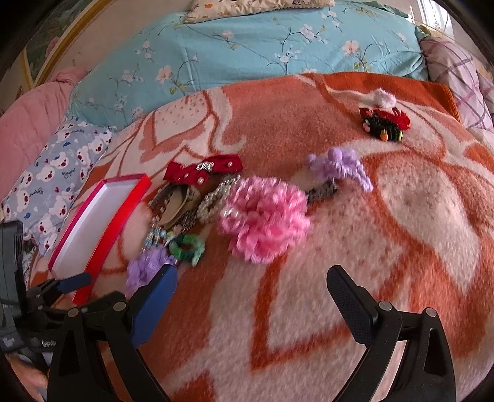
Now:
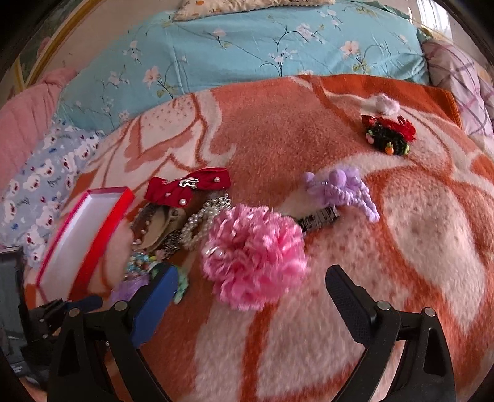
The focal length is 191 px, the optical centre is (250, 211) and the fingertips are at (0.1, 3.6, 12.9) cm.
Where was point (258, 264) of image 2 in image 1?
[269, 217]
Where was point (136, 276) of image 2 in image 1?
[153, 249]
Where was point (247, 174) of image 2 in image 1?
[257, 159]
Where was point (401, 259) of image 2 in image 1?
[395, 223]
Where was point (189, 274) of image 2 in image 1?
[205, 241]
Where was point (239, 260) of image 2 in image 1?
[253, 217]
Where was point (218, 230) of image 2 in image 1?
[234, 196]
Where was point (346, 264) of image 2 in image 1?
[345, 226]
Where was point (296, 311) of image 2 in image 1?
[302, 263]
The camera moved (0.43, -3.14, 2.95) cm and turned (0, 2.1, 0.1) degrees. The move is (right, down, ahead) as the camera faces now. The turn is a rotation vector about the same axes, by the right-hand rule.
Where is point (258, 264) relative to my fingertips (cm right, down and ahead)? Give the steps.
Same point in image 1: (269, 217)
Lens distortion: small
With the camera's turn undone = (269, 217) rotated by (0, -2.1, -0.1) degrees = (262, 217)
Shift in y = 217 - 264 = -47 px
Pixels from centre = 217 - 211 = 6 px
Depth = (focal length * move down - pixels from centre * move ahead) / shift = (191 * (-3.14) - 6 * 2.95) / (-47) = (-599.74 - 17.7) / (-47) = -617.44 / (-47) = 13.1 cm
Right of the camera = (x - centre x) * depth / focal length = (258 - 250) * 13.1 / 191 = 0.5 cm
Down from the camera = (y - centre y) * depth / focal length = (264 - 211) * 13.1 / 191 = 3.6 cm
Offset = (right, down, depth) - fingertips = (0.5, 3.6, 13.1) - (0.1, 3.6, 12.9) = (0.4, 0.0, 0.2) cm
Would the fingertips close on that exact spot? yes
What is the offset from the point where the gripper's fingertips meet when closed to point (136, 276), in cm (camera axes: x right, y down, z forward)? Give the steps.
Same point in image 1: (153, 249)
Lens distortion: too large to triangulate
Depth ~ 20.8 cm
Right of the camera ~ -15.1 cm
Down from the camera ~ 8.5 cm
Offset = (right, down, depth) - fingertips = (-15.1, 8.5, 20.8) - (0.1, 3.6, 12.9) = (-15.2, 4.9, 7.9) cm
Would the fingertips close on that exact spot? no
